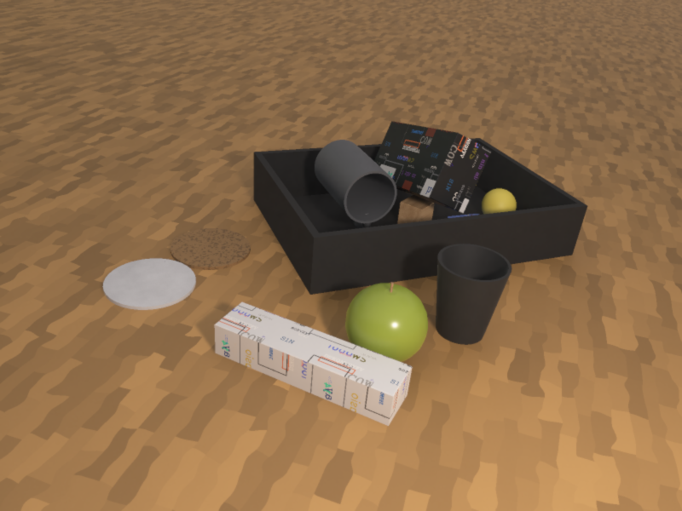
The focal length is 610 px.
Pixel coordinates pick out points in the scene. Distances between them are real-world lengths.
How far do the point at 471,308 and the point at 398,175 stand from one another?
28.0 cm

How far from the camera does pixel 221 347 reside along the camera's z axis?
592 mm

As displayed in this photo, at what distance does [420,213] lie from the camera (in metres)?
0.838

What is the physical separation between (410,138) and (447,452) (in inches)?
18.15

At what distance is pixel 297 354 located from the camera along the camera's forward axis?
55.3 cm

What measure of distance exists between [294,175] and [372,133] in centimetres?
35.8

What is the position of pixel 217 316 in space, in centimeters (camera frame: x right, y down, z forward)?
(-13.2, 6.5, 65.3)

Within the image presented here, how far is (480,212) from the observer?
3.032ft

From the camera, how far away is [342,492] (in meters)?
0.471

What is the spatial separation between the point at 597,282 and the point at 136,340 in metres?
0.559

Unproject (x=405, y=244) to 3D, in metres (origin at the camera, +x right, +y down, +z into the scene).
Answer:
(0.076, -0.014, 0.716)

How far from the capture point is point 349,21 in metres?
2.301

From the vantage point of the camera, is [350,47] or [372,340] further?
[350,47]

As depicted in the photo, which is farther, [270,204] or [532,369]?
[270,204]

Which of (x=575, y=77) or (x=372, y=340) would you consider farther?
(x=575, y=77)

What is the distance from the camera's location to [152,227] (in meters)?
0.808

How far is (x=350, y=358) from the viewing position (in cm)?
55.4
